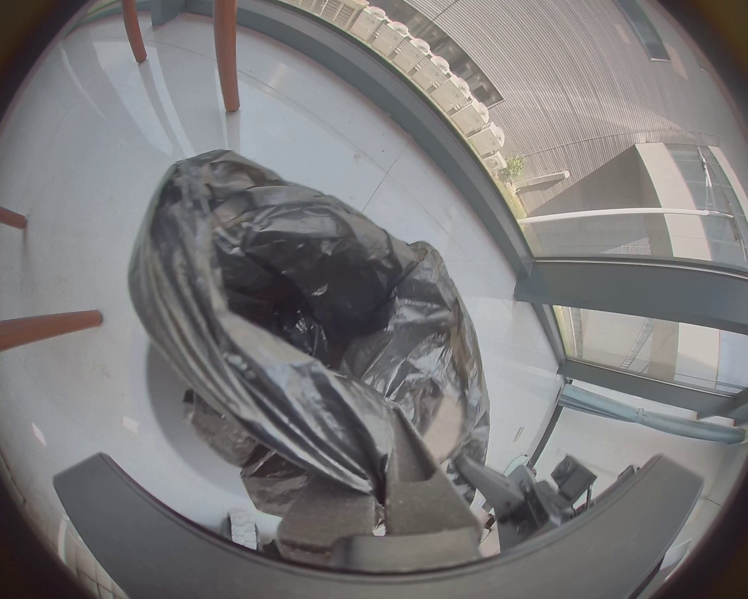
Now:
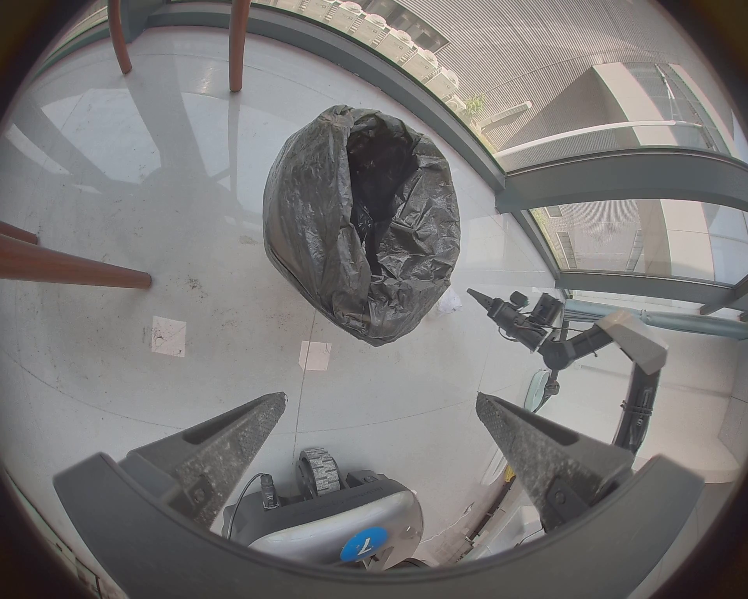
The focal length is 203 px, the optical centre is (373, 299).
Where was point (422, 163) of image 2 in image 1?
[406, 316]
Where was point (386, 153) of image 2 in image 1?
[353, 275]
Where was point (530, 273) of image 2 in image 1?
[532, 359]
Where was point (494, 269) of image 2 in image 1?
[494, 359]
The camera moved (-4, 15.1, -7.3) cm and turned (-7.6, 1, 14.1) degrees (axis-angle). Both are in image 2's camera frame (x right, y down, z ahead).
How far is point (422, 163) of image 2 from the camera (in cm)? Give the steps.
Match in image 1: (406, 316)
Lens distortion: too large to triangulate
Estimated depth ≈ 20.9 cm
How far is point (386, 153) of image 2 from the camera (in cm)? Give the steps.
Match in image 1: (353, 275)
Lens distortion: too large to triangulate
Estimated depth ≈ 22.2 cm
